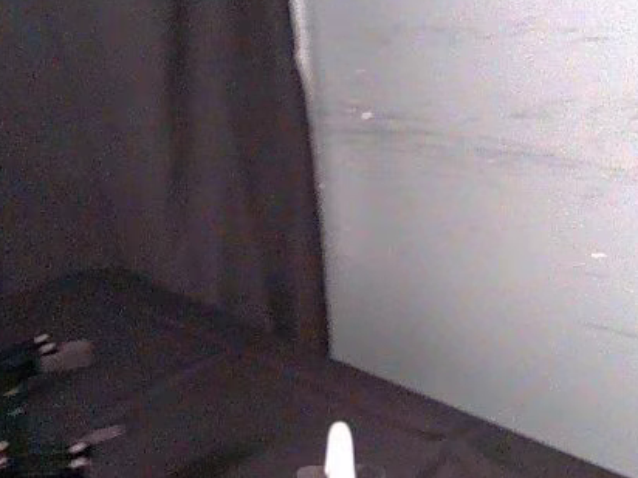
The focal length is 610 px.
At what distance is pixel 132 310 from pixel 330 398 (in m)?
0.318

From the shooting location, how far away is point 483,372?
2.881 ft

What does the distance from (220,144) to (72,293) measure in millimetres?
300

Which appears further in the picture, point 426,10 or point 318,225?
point 318,225

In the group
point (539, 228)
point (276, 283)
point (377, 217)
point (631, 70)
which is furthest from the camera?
point (276, 283)

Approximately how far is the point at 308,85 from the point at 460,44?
0.818 feet

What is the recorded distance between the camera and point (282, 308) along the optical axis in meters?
1.006

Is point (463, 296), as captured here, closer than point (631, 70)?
No

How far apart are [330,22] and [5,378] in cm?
65.3

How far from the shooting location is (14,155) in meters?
0.772

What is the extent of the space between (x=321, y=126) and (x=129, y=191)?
0.301 metres

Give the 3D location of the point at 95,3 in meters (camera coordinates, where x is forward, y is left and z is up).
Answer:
(0.767, 0.283, 0.298)

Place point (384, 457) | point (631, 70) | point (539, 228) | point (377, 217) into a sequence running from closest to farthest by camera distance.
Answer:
point (384, 457)
point (631, 70)
point (539, 228)
point (377, 217)

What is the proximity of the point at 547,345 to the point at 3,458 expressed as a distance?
66.5 cm

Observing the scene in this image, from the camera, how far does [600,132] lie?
2.213 feet

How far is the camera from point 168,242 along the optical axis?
925 mm

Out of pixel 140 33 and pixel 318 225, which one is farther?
pixel 318 225

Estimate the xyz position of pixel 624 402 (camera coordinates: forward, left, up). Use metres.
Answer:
(0.754, -0.377, -0.203)

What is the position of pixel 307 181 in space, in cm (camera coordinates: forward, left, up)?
(92.4, 1.8, 8.6)

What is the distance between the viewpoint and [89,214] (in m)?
0.860

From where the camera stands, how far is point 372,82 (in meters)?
0.846

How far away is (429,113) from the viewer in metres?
0.803

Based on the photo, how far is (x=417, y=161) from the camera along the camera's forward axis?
83.9cm
